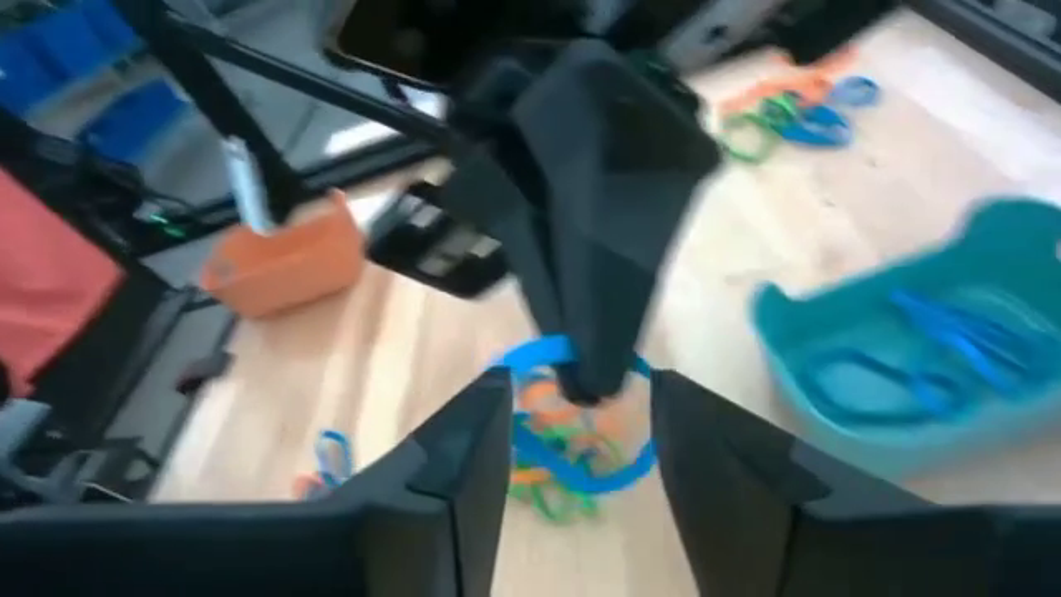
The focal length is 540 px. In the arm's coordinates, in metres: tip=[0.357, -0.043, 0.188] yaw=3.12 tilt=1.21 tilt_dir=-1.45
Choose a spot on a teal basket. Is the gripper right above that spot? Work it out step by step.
Teal basket: at (992, 272)
Going straight down, the gripper lands: below the image
Gap right in the image ≈ 0.189 m
Gap up in the image ≈ 0.155 m
Image right, in the arm's axes = (cos(yaw), sin(yaw)) = (cos(3.12), sin(3.12)) = (-1.000, 0.022)
Image up, in the arm's axes = (-sin(yaw), cos(yaw)) = (-0.022, -1.000)
Move = gap right * image right + gap up * image up = 0.189 * (-1.000, 0.022) + 0.155 * (-0.022, -1.000) = (-0.192, -0.151) m
Target = tip + move = (0.357, -0.043) + (-0.192, -0.151) = (0.165, -0.194) m
Distance to move = sqrt((-0.192)^2 + (-0.151)^2) = 0.244 m
Lined up (within 0.02 m)? 0.244 >= 0.02, so no
